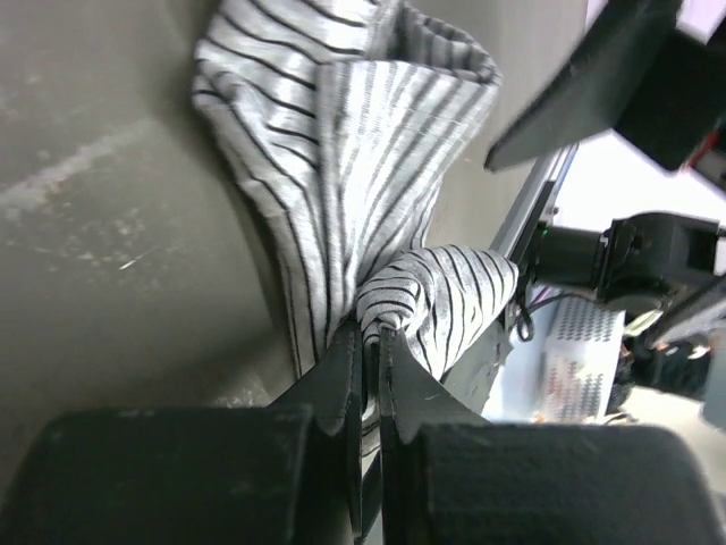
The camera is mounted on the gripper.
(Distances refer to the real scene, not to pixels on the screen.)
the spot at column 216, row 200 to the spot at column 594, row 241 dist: 0.394 metres
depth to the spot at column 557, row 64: 0.424 metres
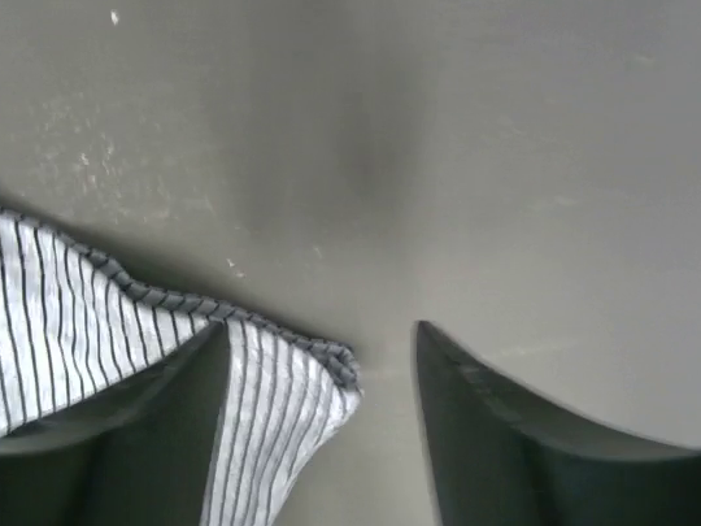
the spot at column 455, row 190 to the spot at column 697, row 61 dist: 0.076 metres
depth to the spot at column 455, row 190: 0.167 metres
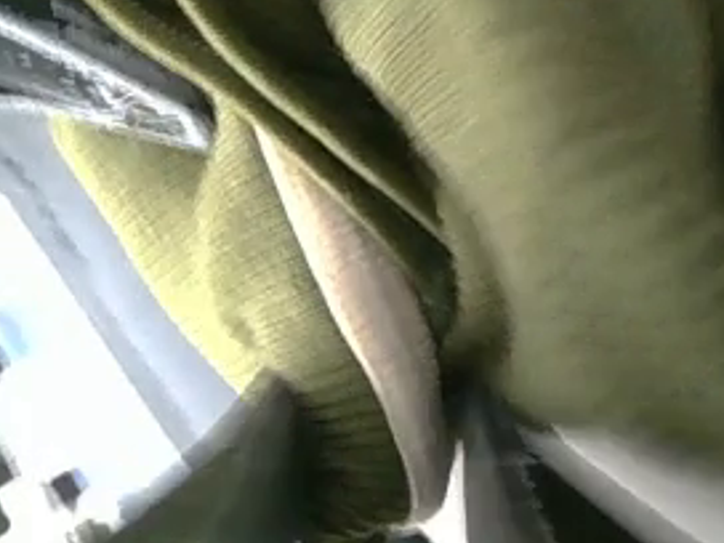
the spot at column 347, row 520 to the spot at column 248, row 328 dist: 0.026 metres
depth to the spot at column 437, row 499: 0.128 metres
